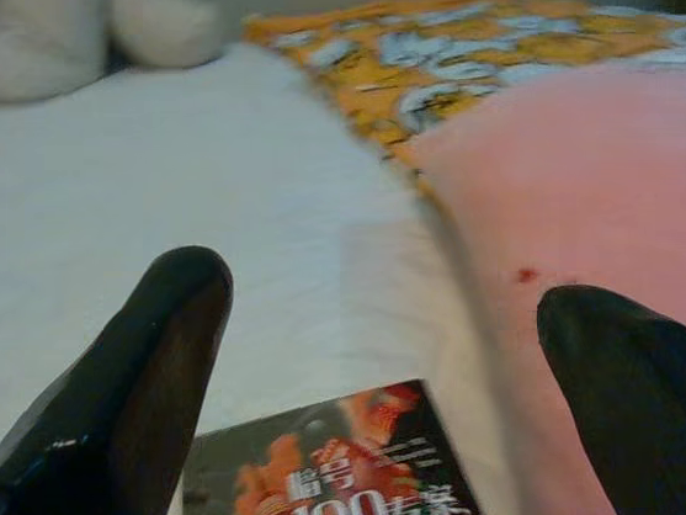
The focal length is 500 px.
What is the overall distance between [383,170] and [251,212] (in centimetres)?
15.2

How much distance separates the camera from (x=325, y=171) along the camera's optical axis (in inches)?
21.91

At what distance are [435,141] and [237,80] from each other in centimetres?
54.7

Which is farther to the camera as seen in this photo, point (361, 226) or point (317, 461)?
point (361, 226)

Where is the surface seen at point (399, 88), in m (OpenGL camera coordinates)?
(0.083, 0.248, -0.728)

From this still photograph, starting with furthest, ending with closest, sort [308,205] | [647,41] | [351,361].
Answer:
[647,41] > [308,205] > [351,361]

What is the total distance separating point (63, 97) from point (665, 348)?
3.267 feet

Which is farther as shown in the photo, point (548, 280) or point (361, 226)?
point (361, 226)

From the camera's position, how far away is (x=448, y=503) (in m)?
0.237

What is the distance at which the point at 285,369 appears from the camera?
0.326 meters

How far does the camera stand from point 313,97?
2.491 ft

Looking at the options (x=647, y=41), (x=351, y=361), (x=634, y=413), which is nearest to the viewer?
(x=634, y=413)

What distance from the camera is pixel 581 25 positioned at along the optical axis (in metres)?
0.945

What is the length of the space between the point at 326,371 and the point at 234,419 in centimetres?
6.4

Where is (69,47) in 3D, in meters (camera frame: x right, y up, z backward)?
(-0.488, 0.375, -0.879)

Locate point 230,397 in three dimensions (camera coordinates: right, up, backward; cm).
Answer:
(-6.9, -8.7, -30.9)

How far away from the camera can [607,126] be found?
0.858 ft

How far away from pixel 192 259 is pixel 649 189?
21.0 centimetres

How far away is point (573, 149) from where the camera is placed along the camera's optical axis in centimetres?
26.0

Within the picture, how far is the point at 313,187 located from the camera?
20.86 inches

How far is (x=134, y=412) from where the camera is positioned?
6.3 cm

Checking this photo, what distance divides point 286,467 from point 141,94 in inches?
30.01

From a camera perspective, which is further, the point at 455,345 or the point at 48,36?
the point at 48,36
